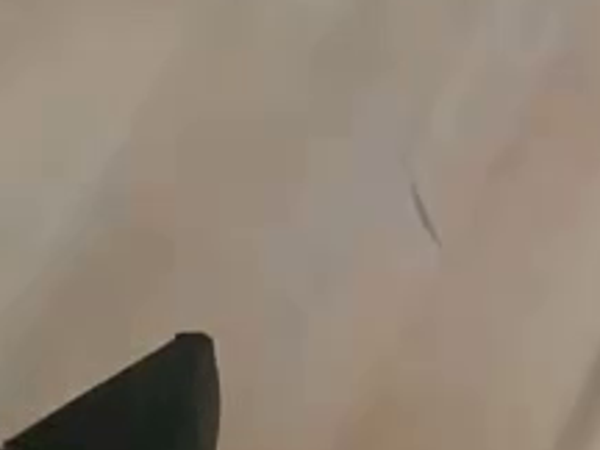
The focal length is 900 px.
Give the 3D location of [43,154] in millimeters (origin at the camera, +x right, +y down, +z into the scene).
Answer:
(-47, -13, 169)

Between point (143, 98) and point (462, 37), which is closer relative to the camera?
point (143, 98)

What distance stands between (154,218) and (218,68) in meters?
0.033

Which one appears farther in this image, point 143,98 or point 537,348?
point 537,348

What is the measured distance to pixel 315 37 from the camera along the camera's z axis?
0.626 ft

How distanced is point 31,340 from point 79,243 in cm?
1.9

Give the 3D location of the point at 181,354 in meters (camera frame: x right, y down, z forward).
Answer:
(-0.013, 0.014, 0.100)

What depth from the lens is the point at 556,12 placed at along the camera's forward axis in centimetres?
21.3

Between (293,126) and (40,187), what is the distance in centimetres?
5.1

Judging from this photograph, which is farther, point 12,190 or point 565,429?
point 565,429

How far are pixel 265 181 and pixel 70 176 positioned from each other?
38mm

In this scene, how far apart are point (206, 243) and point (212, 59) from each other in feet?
0.122

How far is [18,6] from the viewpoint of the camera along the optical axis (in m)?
0.171

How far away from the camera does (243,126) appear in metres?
0.183

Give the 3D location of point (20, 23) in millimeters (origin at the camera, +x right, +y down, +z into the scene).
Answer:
(-52, -38, 170)

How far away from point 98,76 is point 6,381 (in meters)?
0.059

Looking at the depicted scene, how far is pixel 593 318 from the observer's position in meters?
0.206

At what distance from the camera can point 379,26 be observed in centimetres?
19.6

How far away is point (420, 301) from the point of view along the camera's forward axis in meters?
0.191

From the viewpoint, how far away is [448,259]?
0.640 feet

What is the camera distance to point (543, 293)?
20.2 cm
